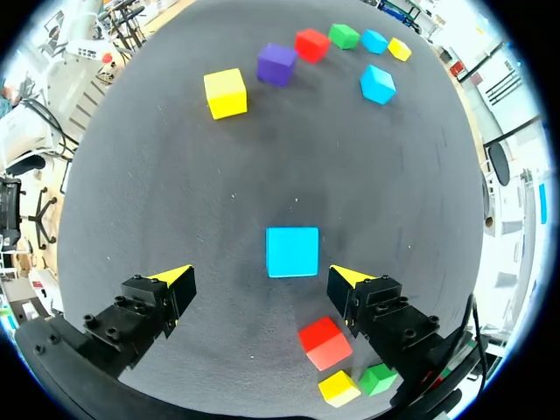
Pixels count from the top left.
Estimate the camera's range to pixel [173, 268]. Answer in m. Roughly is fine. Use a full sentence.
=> The distance between the lens and pixel [173, 268] is 0.13 m.
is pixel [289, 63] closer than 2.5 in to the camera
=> No
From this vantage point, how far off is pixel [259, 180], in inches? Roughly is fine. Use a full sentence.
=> The camera is separated from pixel [259, 180] by 6 in.
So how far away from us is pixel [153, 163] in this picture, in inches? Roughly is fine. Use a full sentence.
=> From where the picture was taken, pixel [153, 163] is about 5 in away.
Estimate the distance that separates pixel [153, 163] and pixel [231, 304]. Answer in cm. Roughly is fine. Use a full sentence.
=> The vector from pixel [153, 163] to pixel [231, 304] has a length of 14 cm.
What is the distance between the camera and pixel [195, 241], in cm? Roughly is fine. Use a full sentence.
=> From the viewpoint of this photo, pixel [195, 241] is 13 cm away.
